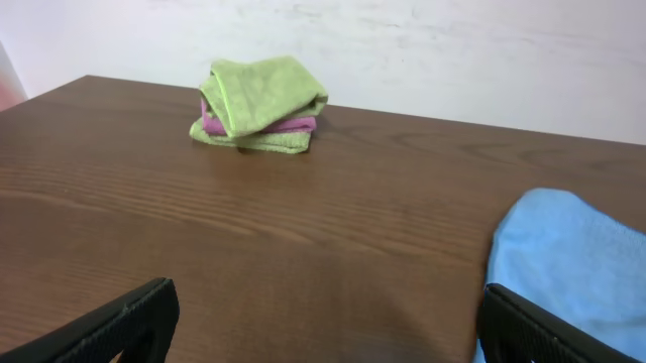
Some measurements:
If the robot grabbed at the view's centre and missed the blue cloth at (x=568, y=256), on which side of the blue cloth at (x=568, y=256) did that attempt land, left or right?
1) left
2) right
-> 1
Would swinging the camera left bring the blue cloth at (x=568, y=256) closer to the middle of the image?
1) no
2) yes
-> 1
